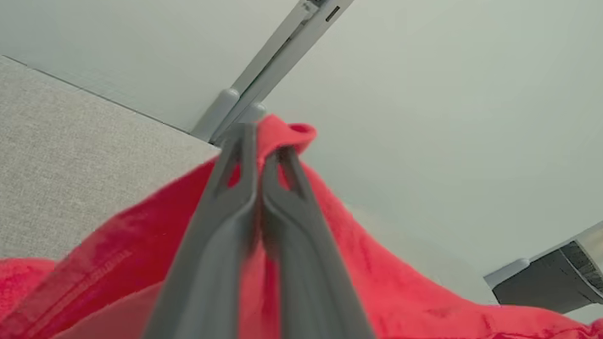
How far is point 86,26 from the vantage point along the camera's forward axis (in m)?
0.687

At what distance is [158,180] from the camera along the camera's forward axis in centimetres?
40.9

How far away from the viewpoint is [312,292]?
0.067 meters

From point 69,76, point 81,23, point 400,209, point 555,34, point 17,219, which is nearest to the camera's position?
point 17,219

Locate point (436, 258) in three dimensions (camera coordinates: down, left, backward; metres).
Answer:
(0.142, -0.214, -0.724)

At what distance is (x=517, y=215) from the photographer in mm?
1255

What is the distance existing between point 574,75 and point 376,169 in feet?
1.520

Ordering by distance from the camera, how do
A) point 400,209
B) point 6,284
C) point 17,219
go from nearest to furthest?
point 6,284, point 17,219, point 400,209

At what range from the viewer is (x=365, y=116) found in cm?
94.4

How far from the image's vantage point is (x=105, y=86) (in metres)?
0.788

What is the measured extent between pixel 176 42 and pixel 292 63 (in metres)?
0.232

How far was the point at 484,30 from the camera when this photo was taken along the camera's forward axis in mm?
822

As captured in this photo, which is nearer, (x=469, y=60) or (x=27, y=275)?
(x=27, y=275)

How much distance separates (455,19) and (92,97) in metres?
0.675

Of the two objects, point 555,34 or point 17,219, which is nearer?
point 17,219

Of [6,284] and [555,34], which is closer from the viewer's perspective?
[6,284]

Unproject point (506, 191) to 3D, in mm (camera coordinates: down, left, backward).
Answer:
(52, -533, -1173)

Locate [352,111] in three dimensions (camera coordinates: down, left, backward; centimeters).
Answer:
(-12.9, -11.1, -92.9)

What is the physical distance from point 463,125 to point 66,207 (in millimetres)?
880

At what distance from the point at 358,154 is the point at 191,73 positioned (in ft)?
1.473

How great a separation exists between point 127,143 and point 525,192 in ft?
3.579

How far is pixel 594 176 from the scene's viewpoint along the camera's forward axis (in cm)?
116.8

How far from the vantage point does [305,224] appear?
7.8cm
